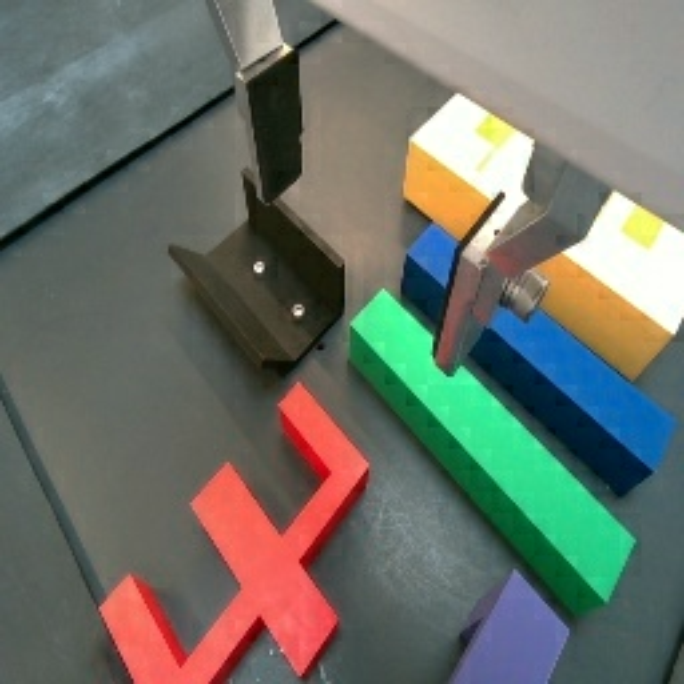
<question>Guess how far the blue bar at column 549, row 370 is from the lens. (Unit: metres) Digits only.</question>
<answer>0.289</answer>
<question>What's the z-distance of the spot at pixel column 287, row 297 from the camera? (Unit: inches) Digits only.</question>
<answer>14.0</answer>
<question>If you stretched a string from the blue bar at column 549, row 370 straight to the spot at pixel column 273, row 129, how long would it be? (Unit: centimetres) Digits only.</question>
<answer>22.7</answer>
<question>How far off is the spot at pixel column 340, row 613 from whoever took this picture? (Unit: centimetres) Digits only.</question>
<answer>25.9</answer>
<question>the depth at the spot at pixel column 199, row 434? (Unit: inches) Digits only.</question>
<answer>12.2</answer>
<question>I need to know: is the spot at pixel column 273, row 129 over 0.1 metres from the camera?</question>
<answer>yes</answer>
